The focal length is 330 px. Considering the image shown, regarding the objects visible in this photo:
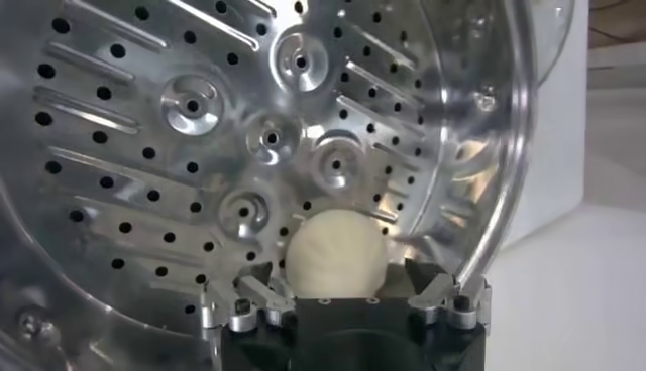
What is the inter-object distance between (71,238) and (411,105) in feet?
0.781

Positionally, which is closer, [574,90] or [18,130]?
[18,130]

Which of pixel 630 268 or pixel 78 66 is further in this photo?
pixel 630 268

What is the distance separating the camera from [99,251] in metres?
0.189

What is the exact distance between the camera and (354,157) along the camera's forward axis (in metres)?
0.246

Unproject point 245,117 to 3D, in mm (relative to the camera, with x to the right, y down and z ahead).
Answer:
(-49, -46, 206)

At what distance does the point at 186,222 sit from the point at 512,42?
0.226 metres

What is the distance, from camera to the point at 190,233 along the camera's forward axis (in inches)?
8.21

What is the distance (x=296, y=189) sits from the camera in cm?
23.1

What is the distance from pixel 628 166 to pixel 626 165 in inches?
0.46

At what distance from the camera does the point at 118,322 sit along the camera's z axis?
197mm

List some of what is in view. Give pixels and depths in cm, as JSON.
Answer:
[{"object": "perforated tray", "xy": [203, 112], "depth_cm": 19.5}, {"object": "bun", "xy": [335, 252], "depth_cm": 24.1}]

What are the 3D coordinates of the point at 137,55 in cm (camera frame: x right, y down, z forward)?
(-9.9, -7.2, 17.5)

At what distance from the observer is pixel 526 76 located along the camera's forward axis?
0.650 feet

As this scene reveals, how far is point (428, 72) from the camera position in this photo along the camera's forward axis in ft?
0.832

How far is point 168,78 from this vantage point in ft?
0.601

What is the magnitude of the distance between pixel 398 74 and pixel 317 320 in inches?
7.21

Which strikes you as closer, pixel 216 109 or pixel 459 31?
pixel 216 109
